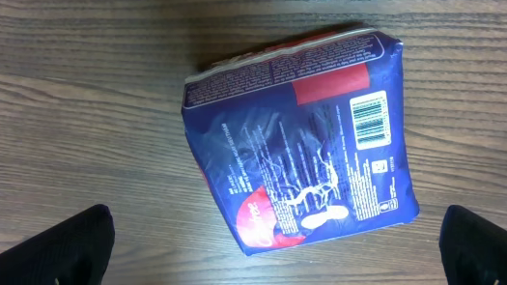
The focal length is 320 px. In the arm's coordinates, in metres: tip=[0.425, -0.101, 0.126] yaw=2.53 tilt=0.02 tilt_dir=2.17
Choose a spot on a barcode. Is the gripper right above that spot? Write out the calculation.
Barcode: pixel (369, 105)
Where the gripper would land: (265, 113)
Offset right in the image ≈ 0.052 m
Offset up in the image ≈ 0.004 m
Image right, in the arm's axes = (cos(yaw), sin(yaw)) = (cos(2.53), sin(2.53)) = (-0.819, 0.574)
Image up, in the arm's axes = (-sin(yaw), cos(yaw)) = (-0.574, -0.819)
Move = offset right × image right + offset up × image up = 0.052 × (-0.819, 0.574) + 0.004 × (-0.574, -0.819) = (-0.045, 0.027) m
New position = tip + move = (0.425, -0.101) + (-0.045, 0.027) = (0.380, -0.074) m
Length of the move = √((-0.045)² + 0.027²) = 0.052 m
Lined up (within 0.02 m)? 0.052 ≥ 0.02, so no
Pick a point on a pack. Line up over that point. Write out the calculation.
Pack: pixel (292, 110)
Where the gripper would land: (265, 113)
Offset right in the image ≈ 0.014 m
Offset up in the image ≈ 0.001 m
Image right, in the arm's axes = (cos(yaw), sin(yaw)) = (cos(2.53), sin(2.53)) = (-0.819, 0.574)
Image up, in the arm's axes = (-sin(yaw), cos(yaw)) = (-0.574, -0.819)
Move = offset right × image right + offset up × image up = 0.014 × (-0.819, 0.574) + 0.001 × (-0.574, -0.819) = (-0.012, 0.007) m
New position = tip + move = (0.425, -0.101) + (-0.012, 0.007) = (0.413, -0.094) m
Length of the move = √((-0.012)² + 0.007²) = 0.014 m
Already lined up (within 0.02 m)? 0.014 < 0.02, so yes
